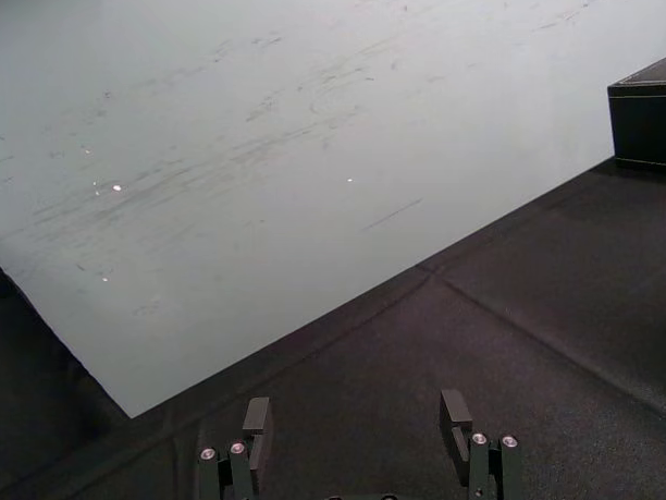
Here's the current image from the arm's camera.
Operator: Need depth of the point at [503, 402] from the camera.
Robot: 33.0 cm
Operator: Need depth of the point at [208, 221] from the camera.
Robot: 64.7 cm
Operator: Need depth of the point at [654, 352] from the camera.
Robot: 29.2 cm
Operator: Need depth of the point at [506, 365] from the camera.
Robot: 36.4 cm
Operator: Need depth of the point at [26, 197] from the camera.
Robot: 60.3 cm
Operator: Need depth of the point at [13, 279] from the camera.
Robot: 62.4 cm
